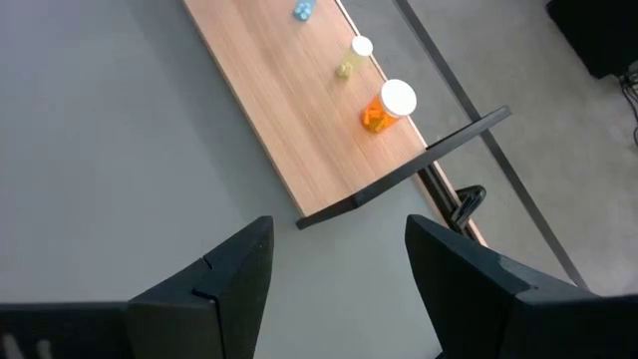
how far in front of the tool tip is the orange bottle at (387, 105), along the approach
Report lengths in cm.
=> 27.0 cm.
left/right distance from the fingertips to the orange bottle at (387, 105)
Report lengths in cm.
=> 6.9 cm right.
